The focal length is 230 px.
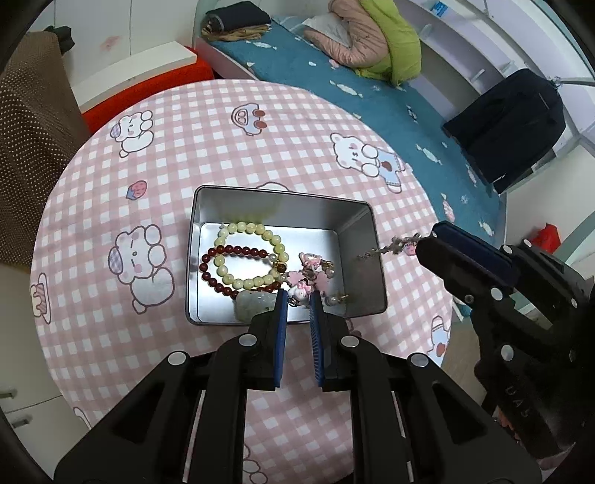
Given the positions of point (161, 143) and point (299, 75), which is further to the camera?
point (299, 75)

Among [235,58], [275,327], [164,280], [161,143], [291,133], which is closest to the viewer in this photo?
[275,327]

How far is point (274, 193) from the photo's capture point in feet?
0.544

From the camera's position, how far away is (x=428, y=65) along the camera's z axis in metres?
1.055

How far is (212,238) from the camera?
202mm

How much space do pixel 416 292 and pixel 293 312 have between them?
0.165 meters

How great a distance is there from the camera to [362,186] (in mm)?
287

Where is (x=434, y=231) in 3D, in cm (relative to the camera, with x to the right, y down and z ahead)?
(7.6, -0.5, 11.0)

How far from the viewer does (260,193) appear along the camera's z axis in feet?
0.536

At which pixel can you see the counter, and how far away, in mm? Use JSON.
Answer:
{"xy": [112, 194], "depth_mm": 180}

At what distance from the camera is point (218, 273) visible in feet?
0.623

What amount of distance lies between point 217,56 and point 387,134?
90.1cm

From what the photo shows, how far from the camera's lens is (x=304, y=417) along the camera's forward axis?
170 millimetres

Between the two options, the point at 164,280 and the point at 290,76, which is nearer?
the point at 164,280

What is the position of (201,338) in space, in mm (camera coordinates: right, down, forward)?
(-83, 85, 170)

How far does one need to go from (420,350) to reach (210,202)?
0.940 feet

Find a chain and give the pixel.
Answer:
(387, 249)

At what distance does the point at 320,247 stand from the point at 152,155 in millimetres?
217

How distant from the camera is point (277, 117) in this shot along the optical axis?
11.21 inches
